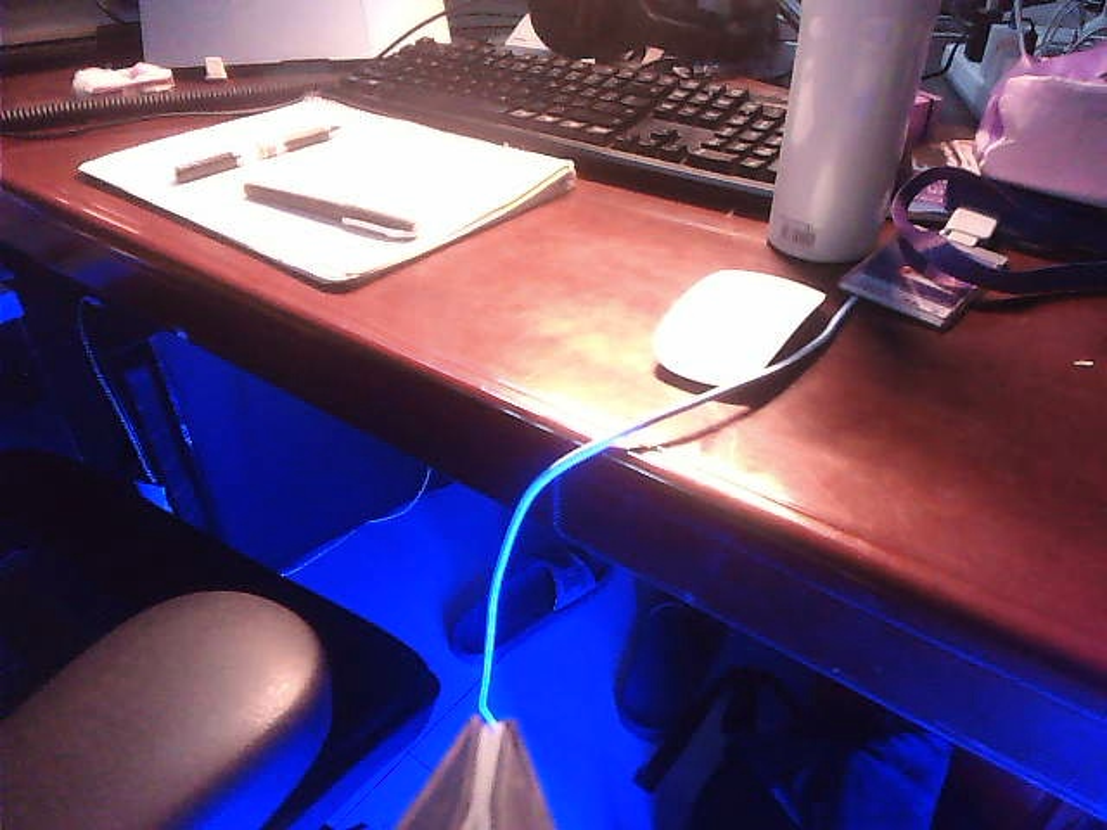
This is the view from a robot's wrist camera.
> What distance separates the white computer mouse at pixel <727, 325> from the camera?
38.5 cm
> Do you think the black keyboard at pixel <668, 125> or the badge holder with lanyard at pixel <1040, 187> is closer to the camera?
the badge holder with lanyard
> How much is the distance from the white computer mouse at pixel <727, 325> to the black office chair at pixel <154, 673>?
28.7 cm
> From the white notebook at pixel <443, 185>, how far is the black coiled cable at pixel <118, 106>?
35.6 cm
